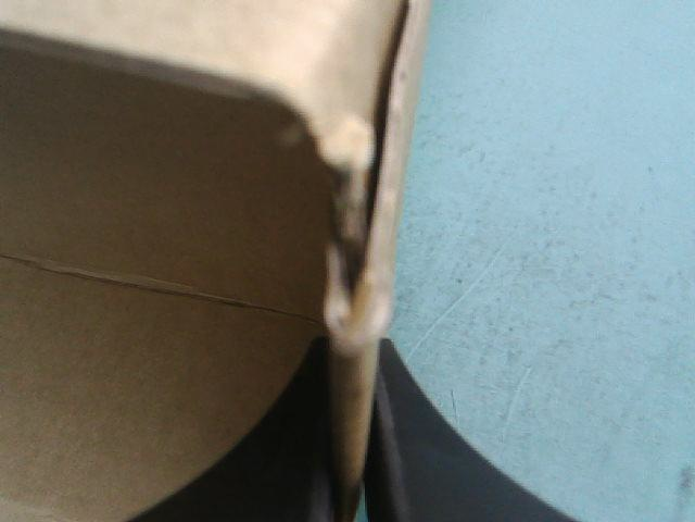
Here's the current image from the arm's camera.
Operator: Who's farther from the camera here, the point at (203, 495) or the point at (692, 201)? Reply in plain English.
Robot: the point at (692, 201)
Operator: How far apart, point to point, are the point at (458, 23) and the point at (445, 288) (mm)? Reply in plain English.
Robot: It's about 168 mm.
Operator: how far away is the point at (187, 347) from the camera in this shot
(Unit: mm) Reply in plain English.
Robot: It's roughly 230 mm from the lens.
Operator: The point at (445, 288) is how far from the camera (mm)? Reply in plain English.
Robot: About 255 mm.
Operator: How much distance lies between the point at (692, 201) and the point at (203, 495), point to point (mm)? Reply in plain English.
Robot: That's roughly 286 mm.
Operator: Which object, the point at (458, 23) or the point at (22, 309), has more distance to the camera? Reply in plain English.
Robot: The point at (458, 23), by depth.
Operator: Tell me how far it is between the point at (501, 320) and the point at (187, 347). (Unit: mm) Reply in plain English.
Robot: Roughly 141 mm.
